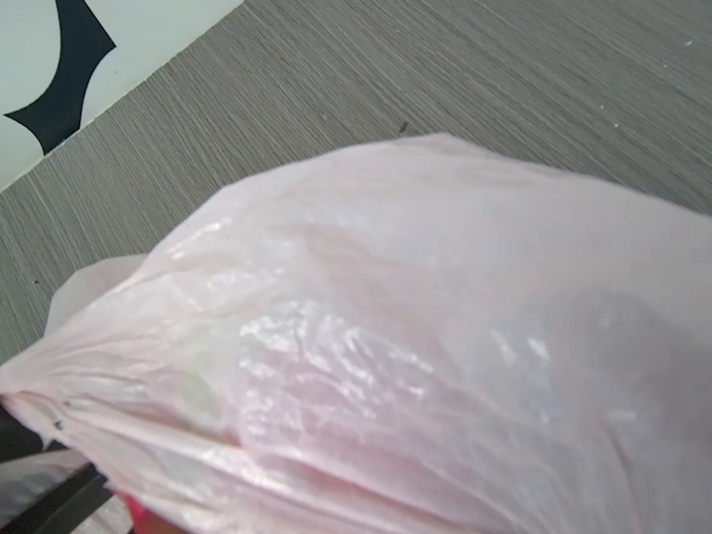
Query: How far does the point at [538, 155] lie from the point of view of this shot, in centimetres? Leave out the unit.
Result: 28.8
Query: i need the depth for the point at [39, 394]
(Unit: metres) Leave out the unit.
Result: 0.086
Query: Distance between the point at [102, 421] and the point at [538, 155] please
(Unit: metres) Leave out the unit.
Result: 0.284
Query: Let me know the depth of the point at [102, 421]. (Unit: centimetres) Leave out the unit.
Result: 7.7
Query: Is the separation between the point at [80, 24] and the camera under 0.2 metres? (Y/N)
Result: N
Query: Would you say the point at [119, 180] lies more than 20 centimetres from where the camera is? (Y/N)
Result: Y
